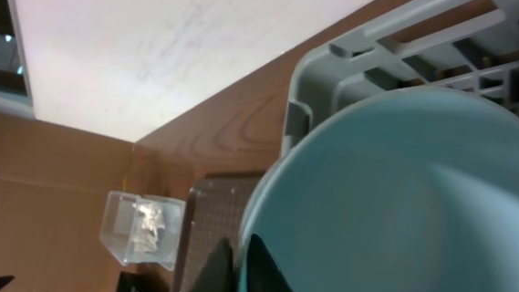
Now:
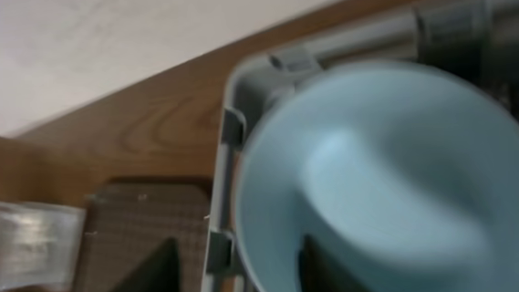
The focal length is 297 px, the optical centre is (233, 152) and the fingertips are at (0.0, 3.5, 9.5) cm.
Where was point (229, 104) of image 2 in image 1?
[292, 97]
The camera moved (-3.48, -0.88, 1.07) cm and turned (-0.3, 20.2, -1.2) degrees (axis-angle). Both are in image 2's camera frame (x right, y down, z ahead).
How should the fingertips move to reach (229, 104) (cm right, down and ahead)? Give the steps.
Same point in image 1: (292, 97)
Lens distortion: small
Without the rotation = (292, 97) rotated by (0.3, -20.2, 1.2) degrees = (187, 96)
Parallax in x = 187 - 229 = -42 px
Pixels from centre = 187 - 233 = -46 px
Depth = (focal length × move right - pixels from centre × move ahead) / parallax = (297 × (-3.48) - (-46) × 1.07) / (-42) = (-1033.56 - (-49.22)) / (-42) = -984.34 / (-42) = 23.4 cm
Right of the camera = (x - centre x) × depth / focal length = (229 - 233) × 23.4 / 297 = -0.3 cm
Down from the camera = (y - centre y) × depth / focal length = (104 - 152) × 23.4 / 297 = -3.8 cm
Offset = (right, down, depth) - fingertips = (-0.3, -3.8, 23.4) - (0.0, 3.5, 9.5) = (-0.3, -7.3, 13.9) cm
If I closed now, would that point be between the fingertips? no
